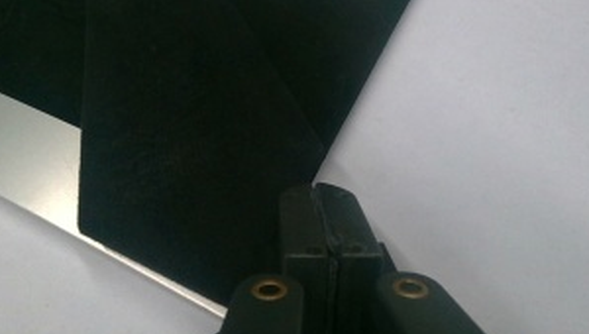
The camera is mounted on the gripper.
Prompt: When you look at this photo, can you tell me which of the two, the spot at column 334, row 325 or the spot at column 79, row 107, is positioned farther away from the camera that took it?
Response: The spot at column 79, row 107.

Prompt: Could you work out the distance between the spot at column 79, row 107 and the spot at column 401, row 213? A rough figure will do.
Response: 10cm.

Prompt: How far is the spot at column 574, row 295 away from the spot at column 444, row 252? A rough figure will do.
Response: 3cm.

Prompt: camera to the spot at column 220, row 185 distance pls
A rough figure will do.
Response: 10cm.

